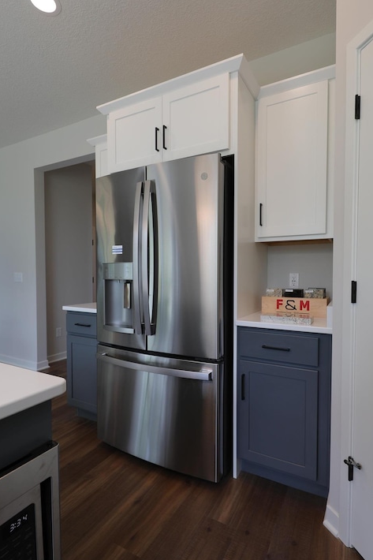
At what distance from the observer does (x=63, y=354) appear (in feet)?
13.5

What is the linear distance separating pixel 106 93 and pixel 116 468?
303cm

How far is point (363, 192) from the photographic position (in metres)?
1.14

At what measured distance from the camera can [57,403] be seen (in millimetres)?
2926

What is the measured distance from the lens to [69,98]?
9.42 ft

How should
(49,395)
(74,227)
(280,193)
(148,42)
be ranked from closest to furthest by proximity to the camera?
(49,395) < (280,193) < (148,42) < (74,227)

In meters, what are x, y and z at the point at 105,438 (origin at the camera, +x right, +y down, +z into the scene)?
(-0.53, 1.05, 2.02)

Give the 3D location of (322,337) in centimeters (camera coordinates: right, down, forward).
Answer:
(67, 28, 139)

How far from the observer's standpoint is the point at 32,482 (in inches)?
24.4

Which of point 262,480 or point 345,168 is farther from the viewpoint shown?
point 262,480

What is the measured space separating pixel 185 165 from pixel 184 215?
27cm

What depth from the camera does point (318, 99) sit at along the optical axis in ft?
5.29

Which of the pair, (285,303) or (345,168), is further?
(285,303)

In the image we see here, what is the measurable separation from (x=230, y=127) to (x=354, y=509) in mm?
1931

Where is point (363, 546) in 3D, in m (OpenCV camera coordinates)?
(0.72, 1.08, 1.15)

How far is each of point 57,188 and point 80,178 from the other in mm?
399

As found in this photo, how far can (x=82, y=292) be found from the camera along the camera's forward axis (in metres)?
4.52

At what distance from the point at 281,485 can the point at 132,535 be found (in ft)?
2.68

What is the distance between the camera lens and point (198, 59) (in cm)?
225

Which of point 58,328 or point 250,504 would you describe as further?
point 58,328

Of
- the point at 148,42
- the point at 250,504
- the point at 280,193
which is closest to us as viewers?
the point at 250,504

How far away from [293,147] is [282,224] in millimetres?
459

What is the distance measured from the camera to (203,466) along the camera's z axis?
1614 millimetres
